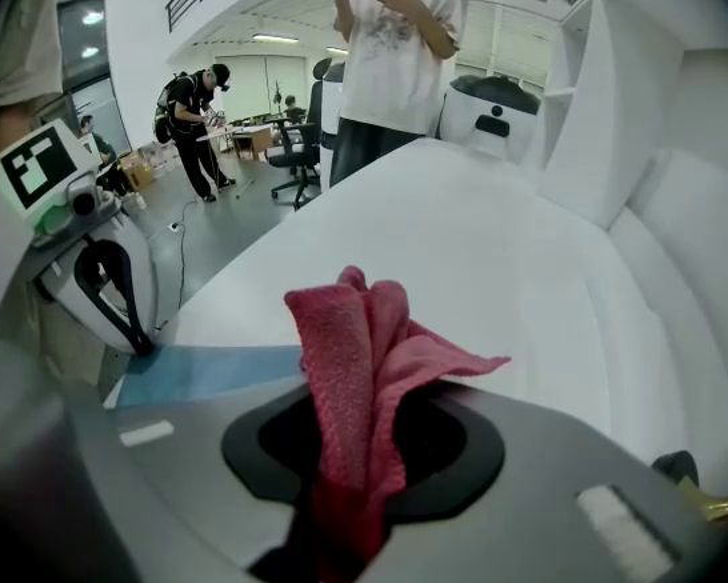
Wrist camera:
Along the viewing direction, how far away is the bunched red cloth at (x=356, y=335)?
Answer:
87 millimeters
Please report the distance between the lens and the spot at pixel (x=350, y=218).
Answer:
233 millimeters
